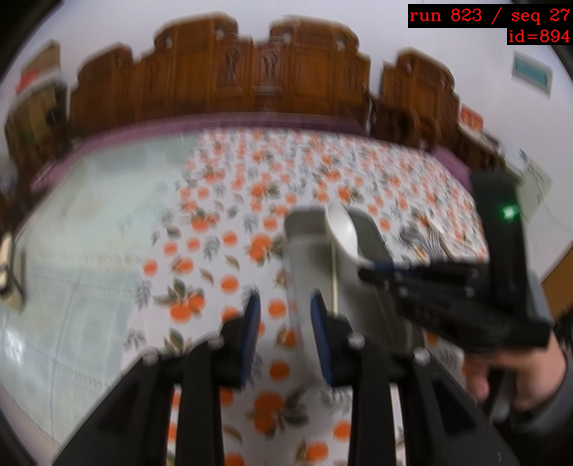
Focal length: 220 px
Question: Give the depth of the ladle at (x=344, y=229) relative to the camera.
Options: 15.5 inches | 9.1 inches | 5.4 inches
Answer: 9.1 inches

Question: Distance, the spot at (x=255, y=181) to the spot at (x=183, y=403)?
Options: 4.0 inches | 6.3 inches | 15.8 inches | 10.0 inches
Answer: 15.8 inches

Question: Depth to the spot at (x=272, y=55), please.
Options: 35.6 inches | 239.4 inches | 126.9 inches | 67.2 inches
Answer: 35.6 inches

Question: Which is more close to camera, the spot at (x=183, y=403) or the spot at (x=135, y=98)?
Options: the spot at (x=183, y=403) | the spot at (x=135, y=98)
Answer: the spot at (x=183, y=403)

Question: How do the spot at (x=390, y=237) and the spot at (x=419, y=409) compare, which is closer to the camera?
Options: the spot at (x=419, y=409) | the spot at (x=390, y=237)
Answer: the spot at (x=419, y=409)

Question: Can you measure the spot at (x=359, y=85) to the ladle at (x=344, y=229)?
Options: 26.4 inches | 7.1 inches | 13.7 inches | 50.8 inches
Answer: 50.8 inches

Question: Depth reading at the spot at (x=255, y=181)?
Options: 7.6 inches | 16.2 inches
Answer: 16.2 inches

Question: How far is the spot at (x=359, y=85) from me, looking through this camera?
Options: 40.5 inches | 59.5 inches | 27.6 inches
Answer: 40.5 inches

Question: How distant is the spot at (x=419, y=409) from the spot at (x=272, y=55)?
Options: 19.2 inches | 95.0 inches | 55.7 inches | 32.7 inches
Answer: 55.7 inches

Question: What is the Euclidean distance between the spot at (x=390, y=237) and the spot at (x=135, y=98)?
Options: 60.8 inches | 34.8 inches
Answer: 60.8 inches

